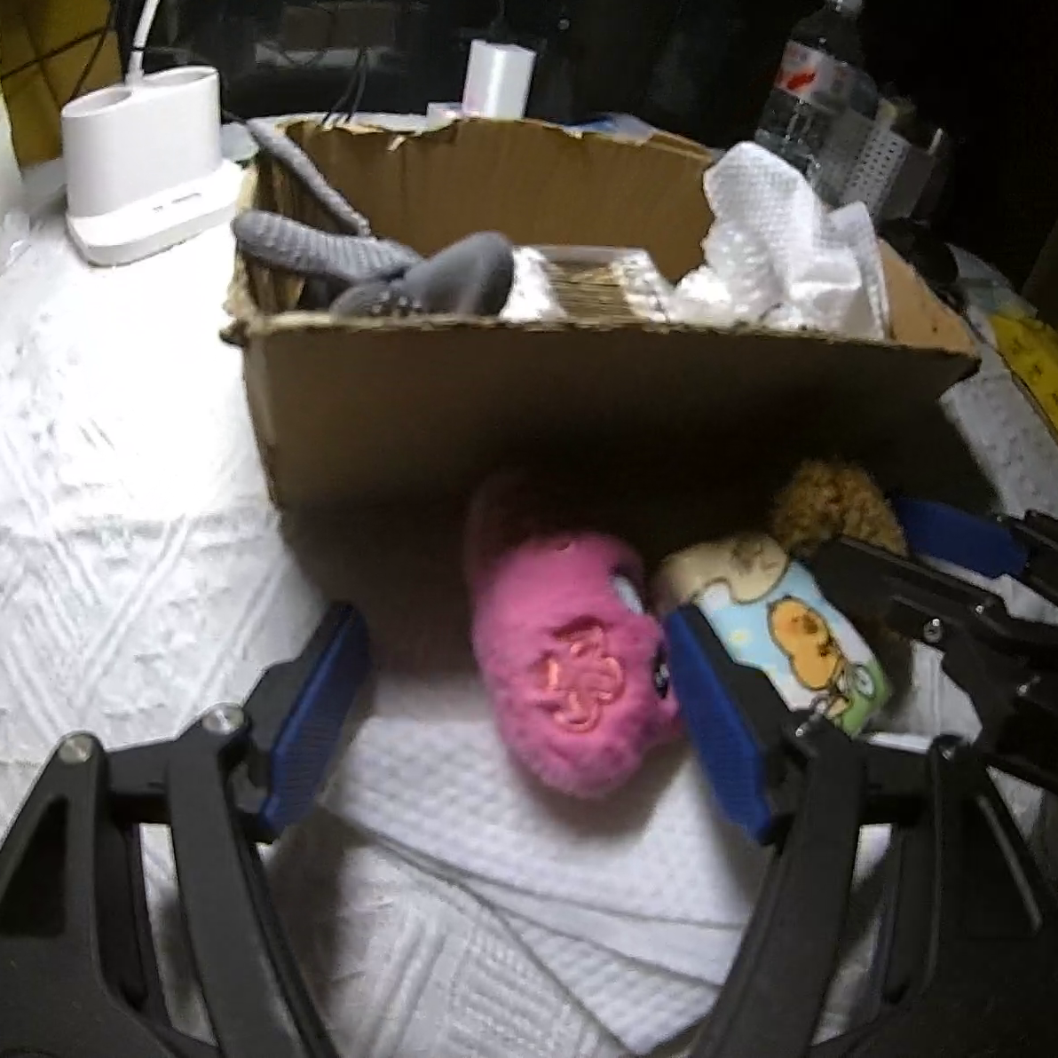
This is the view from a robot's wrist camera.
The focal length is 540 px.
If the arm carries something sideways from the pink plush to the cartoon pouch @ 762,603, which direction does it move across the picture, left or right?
right
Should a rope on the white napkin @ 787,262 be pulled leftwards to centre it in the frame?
yes
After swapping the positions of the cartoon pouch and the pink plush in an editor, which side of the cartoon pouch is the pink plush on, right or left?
right
